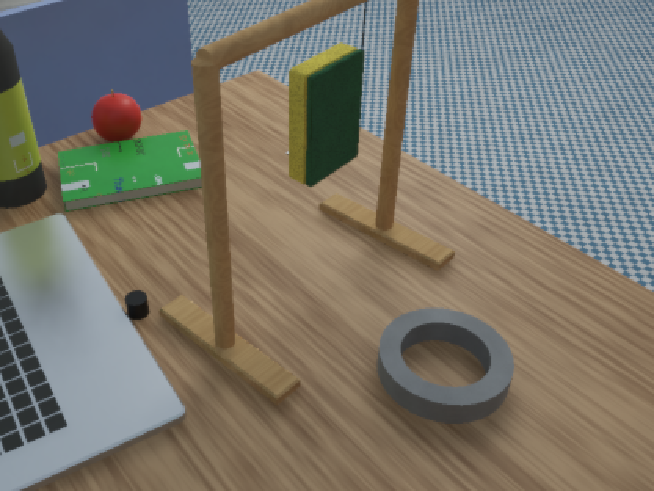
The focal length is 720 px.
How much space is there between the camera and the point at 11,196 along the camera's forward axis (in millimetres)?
828

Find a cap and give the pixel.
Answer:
(137, 305)

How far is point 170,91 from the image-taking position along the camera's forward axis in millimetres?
1323

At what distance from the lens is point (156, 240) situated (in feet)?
2.623

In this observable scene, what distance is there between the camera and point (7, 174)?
0.809 metres

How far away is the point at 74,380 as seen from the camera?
0.622 m
